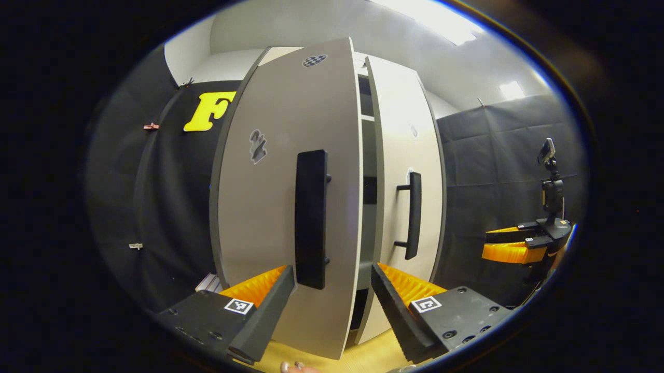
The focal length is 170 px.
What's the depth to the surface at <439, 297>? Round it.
about 6 cm
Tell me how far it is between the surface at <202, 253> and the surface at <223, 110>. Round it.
about 90 cm
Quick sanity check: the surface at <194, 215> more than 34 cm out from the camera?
yes
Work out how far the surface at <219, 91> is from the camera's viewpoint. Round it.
about 68 cm
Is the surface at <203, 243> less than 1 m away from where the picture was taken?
yes
